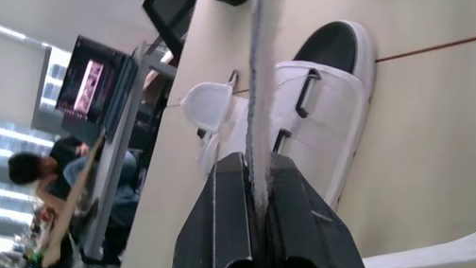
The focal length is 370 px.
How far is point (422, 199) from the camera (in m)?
0.189
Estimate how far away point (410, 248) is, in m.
0.186
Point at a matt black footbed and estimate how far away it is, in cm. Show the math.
Pixel: (331, 46)
Opposite edges: (323, 65), (334, 21)
Size in pixels = √((334 - 323)² + (65 - 21)²) = 45 px
Physical size ≈ 3.6 cm
Distance = focal length × physical size / size in pixels = 370 × 3.6 / 45 = 29.6 cm
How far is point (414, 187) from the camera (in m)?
0.195
